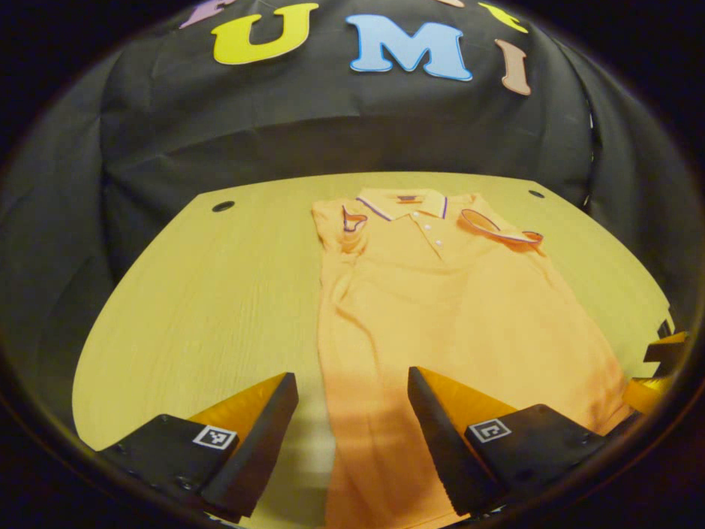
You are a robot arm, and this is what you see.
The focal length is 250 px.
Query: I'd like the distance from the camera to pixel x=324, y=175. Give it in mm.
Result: 621 mm
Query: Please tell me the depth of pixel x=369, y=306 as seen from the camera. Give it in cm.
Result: 24.8 cm
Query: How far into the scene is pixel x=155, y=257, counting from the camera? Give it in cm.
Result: 34.6 cm
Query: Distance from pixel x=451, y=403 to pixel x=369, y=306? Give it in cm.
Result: 16.2 cm
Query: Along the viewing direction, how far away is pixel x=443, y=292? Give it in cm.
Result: 25.9 cm
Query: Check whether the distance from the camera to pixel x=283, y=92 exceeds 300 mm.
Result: Yes
